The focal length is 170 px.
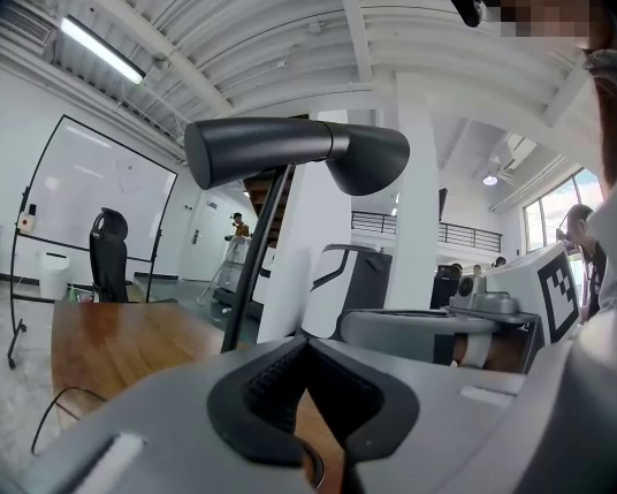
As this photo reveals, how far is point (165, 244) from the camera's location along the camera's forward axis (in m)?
2.793

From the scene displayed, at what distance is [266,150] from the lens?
0.115 metres

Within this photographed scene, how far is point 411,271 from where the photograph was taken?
83.5cm

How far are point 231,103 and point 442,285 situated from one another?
137.11 inches

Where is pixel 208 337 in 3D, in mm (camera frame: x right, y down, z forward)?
(-395, 359, 579)

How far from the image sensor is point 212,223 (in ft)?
12.579

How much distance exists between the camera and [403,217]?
2.980ft

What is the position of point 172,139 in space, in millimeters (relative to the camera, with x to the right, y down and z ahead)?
(-2303, -1862, 2235)

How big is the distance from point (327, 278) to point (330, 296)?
15.9 centimetres

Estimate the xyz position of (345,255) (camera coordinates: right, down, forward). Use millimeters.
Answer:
(315, 67, 1444)

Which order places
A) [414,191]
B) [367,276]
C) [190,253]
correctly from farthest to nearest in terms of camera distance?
1. [190,253]
2. [367,276]
3. [414,191]

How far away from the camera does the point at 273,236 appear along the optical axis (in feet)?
11.866

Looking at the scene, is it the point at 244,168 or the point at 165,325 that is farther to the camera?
the point at 165,325

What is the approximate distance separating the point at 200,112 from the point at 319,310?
3.020 m

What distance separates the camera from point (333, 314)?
53.20 inches

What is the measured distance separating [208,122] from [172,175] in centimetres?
194.4

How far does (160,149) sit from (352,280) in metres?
3.653

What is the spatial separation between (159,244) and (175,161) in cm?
162.0

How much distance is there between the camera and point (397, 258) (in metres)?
0.877

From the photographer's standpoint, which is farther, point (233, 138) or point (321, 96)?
point (321, 96)

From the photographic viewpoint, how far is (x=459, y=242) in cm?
584.9

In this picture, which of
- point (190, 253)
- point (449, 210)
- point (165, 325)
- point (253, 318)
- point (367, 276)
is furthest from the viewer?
point (449, 210)

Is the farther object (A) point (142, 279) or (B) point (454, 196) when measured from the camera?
(B) point (454, 196)
